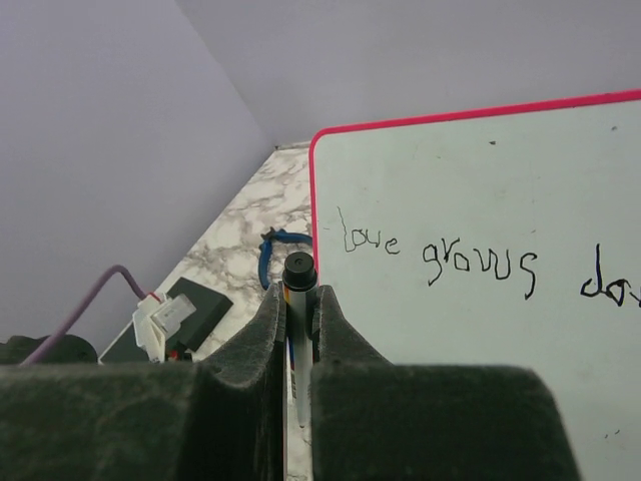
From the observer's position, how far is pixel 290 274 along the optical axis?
0.112 m

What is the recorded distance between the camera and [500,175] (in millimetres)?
278

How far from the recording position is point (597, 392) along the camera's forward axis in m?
0.257

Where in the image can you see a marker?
[297, 271]

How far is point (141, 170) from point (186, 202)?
121 mm

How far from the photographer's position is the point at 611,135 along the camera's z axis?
9.05 inches

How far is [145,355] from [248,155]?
0.572 metres

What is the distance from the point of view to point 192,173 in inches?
35.42

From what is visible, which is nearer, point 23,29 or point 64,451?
point 64,451

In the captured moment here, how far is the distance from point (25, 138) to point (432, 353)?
73.3 cm

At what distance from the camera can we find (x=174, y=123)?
0.856m

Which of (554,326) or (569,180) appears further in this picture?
(554,326)

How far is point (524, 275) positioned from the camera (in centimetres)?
27.8

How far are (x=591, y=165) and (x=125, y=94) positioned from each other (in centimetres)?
81.4

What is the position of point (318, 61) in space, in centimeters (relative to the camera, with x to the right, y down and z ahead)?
(-0.9, -36.3, 78.0)

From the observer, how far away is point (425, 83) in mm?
702

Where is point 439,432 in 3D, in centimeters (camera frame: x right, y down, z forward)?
(1.0, 1.6, 3.2)

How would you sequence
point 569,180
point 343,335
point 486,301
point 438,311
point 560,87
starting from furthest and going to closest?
1. point 560,87
2. point 438,311
3. point 486,301
4. point 569,180
5. point 343,335
